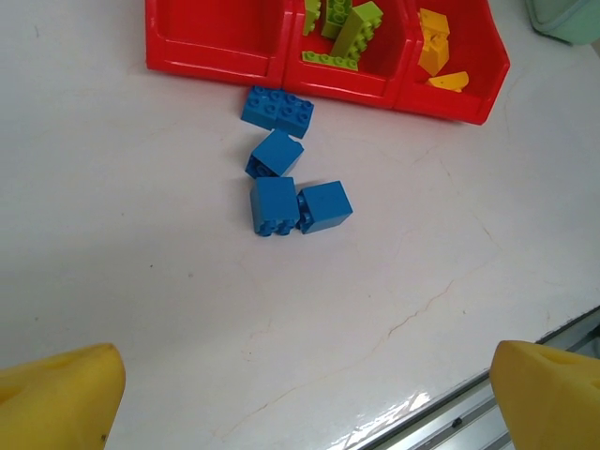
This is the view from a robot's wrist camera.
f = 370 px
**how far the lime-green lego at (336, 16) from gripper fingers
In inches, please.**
16.8 in.

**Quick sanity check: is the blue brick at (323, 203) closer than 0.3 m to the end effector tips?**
Yep.

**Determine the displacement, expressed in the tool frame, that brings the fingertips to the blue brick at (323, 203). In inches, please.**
0.7 in right; 1.9 in down; 8.6 in forward.

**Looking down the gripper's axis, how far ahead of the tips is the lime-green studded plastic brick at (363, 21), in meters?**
0.343 m.

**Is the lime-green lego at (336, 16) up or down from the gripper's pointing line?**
Up.

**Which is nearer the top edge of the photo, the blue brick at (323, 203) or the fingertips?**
The blue brick at (323, 203).

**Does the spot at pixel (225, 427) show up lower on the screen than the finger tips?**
Yep.

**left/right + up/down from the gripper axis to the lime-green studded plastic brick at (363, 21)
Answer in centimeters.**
5.8 cm right; 9.7 cm up.

